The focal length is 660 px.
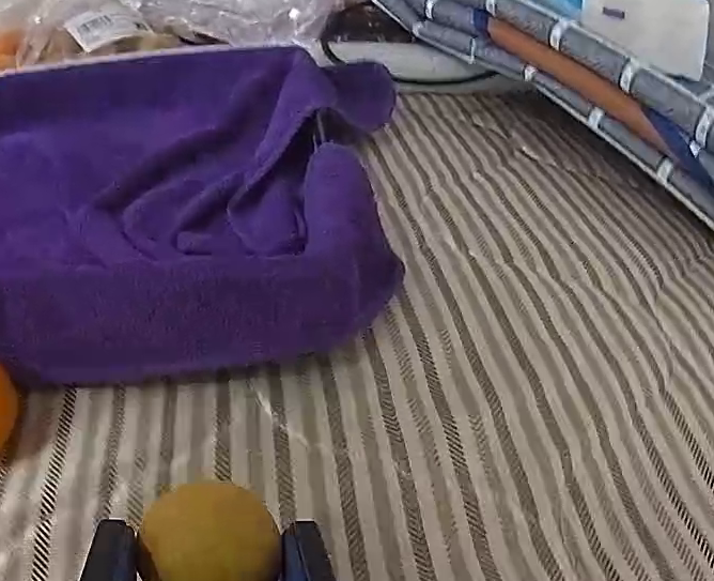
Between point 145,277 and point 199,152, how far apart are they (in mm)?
137

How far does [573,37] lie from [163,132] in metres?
0.21

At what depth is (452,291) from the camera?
23.5 centimetres

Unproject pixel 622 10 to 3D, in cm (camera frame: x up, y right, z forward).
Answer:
(17.0, 16.8, 35.3)

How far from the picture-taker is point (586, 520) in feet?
0.53

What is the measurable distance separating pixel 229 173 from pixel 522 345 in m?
0.14

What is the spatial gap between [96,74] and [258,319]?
22.8 centimetres

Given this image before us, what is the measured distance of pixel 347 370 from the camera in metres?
0.20

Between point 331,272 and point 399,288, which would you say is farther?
point 399,288

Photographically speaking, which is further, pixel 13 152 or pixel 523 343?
pixel 13 152

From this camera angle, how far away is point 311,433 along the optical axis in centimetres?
18.0

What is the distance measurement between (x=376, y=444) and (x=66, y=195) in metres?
0.18

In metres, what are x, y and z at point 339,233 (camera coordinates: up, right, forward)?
(0.017, -0.005, 0.199)

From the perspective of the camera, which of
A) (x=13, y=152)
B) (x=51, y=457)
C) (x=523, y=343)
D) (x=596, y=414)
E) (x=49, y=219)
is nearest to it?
(x=51, y=457)

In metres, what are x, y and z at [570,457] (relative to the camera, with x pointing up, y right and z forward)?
(-0.045, 0.062, 0.178)

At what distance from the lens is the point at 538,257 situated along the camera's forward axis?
0.26 meters

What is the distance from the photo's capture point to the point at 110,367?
0.601ft

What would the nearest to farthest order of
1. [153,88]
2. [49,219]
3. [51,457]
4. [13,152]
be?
[51,457] < [49,219] < [13,152] < [153,88]

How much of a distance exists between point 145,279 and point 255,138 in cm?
14.5

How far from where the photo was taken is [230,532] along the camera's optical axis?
106mm

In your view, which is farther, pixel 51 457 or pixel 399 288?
pixel 399 288

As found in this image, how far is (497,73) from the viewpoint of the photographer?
358mm

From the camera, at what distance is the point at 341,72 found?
0.33m
